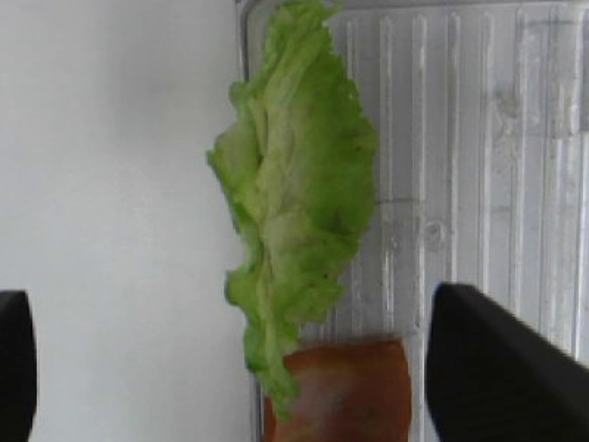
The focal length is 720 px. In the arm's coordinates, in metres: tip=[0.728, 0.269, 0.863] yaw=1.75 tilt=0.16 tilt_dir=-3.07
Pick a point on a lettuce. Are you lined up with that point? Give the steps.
Lettuce: at (293, 164)
Spot straight below the gripper: (216, 161)
Error right in the picture ≈ 0.024 m
Error up in the picture ≈ 0.004 m
Picture right, in the arm's axes = (cos(yaw), sin(yaw)) = (cos(1.75), sin(1.75)) = (-0.178, 0.984)
Picture up, in the arm's axes = (-sin(yaw), cos(yaw)) = (-0.984, -0.178)
Move = error right · picture right + error up · picture up = 0.024 · (-0.178, 0.984) + 0.004 · (-0.984, -0.178) = (-0.008, 0.023) m
Target = tip + move = (0.728, 0.269) + (-0.008, 0.023) = (0.720, 0.292) m
Distance to move = √((-0.008)² + 0.023²) = 0.024 m
Lined up (within 0.02 m)? 0.024 ≥ 0.02, so no
